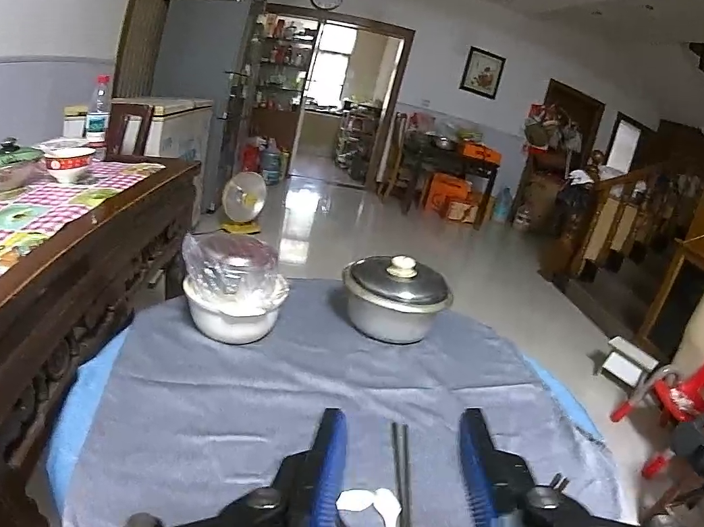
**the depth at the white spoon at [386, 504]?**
18.1 inches.

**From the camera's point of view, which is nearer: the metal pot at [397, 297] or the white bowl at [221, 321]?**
The white bowl.

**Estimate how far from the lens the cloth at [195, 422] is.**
19.2 inches.

